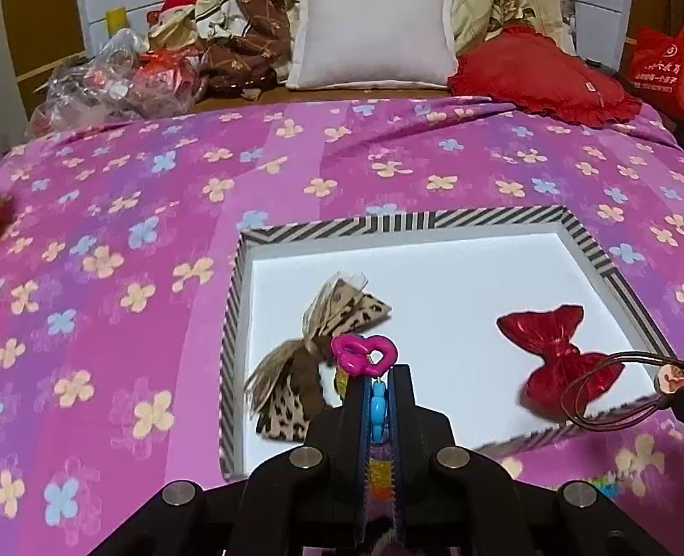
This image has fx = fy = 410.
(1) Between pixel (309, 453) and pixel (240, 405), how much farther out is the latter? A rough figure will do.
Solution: The gap is 19 cm.
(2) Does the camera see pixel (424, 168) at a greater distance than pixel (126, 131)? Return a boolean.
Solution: False
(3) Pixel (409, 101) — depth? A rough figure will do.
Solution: Around 66 cm.
